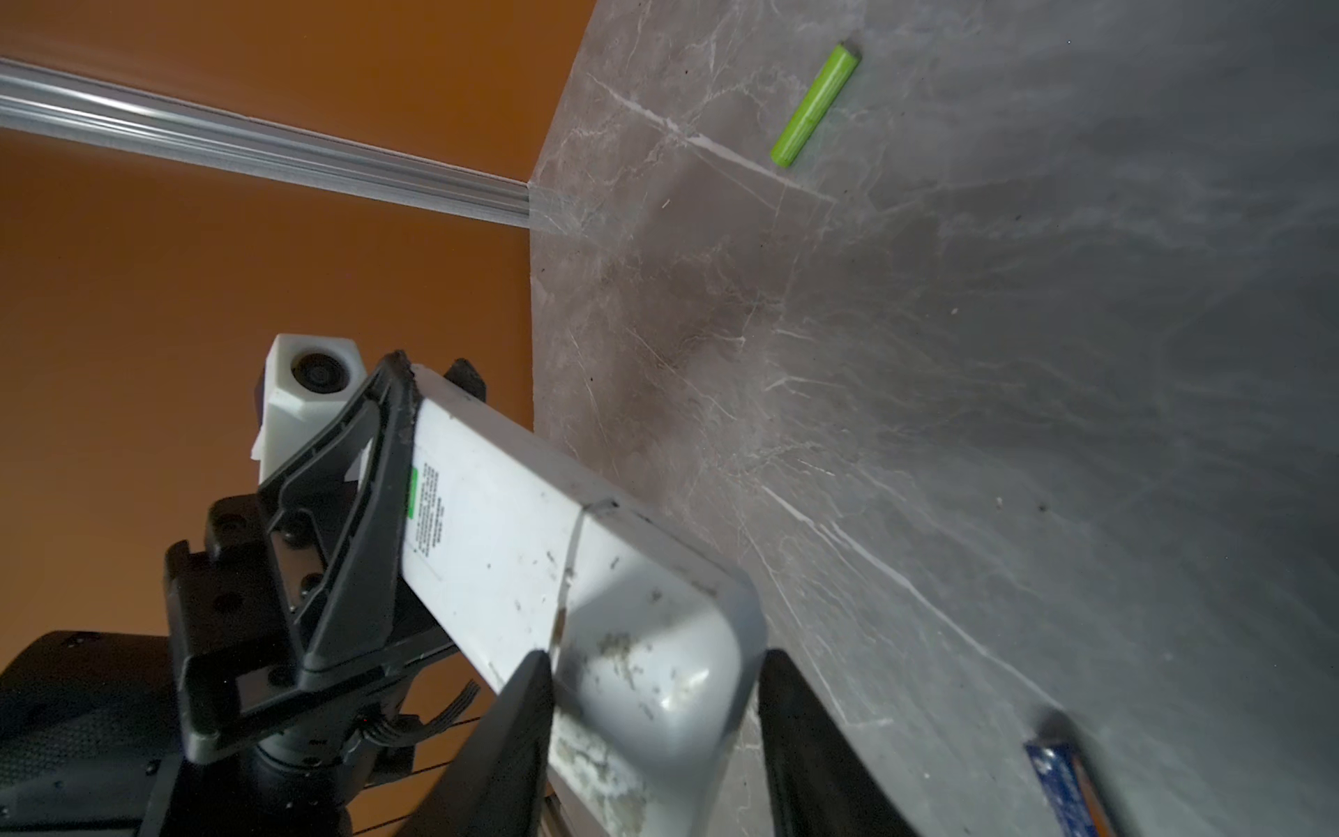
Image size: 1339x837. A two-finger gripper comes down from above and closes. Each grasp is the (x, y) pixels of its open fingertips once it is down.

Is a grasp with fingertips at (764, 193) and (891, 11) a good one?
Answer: Yes

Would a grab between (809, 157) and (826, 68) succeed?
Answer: No

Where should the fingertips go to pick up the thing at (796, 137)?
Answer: [[803, 91], [832, 138]]

